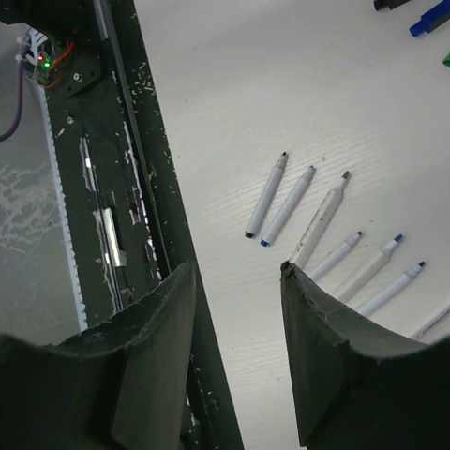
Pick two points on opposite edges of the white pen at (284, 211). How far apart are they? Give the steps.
Real span ~ 8.4 cm
Endpoints: (263, 246), (313, 167)
Span in the image = sqrt((313 - 263)**2 + (246 - 167)**2) = 93 px
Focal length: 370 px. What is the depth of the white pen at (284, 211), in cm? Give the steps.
Distance from the camera = focal length * real span / span in the image = 370 * 8.4 / 93 = 33.4 cm
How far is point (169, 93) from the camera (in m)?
0.404
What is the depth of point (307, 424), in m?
0.089
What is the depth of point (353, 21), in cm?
32.4
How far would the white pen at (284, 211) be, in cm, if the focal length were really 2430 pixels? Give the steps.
Distance from the camera = focal length * real span / span in the image = 2430 * 8.4 / 93 = 219.5 cm
